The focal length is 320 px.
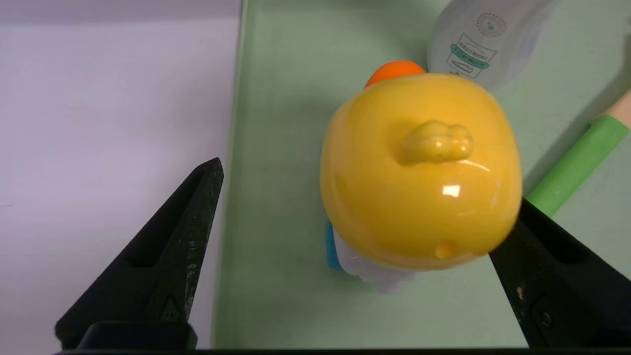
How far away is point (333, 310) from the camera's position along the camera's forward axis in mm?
168

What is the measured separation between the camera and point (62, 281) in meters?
0.18

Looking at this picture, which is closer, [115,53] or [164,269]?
[164,269]

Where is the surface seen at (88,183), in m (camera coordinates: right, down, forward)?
(-0.141, 0.002, 0.196)

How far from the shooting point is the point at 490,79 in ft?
0.51

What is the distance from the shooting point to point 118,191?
19.3 cm

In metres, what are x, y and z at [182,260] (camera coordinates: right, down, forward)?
(-0.035, 0.021, 0.083)

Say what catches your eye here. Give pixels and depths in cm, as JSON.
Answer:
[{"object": "white bottle", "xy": [485, 39], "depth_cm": 13.1}, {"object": "yellow duck toy", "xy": [419, 172], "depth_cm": 6.1}, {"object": "green tray", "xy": [276, 98], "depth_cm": 19.3}, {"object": "green-handled spoon", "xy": [577, 170], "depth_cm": 15.9}]

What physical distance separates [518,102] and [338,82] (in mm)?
104

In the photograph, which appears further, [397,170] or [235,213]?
[235,213]

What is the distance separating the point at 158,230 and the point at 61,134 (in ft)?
0.58

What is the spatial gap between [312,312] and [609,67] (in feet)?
0.71

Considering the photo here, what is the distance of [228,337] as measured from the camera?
16.9cm

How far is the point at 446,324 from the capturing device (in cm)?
16.2

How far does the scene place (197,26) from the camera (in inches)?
8.31

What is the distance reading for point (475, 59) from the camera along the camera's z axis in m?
0.14

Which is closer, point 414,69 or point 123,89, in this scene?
point 414,69

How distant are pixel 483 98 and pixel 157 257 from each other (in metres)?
0.08
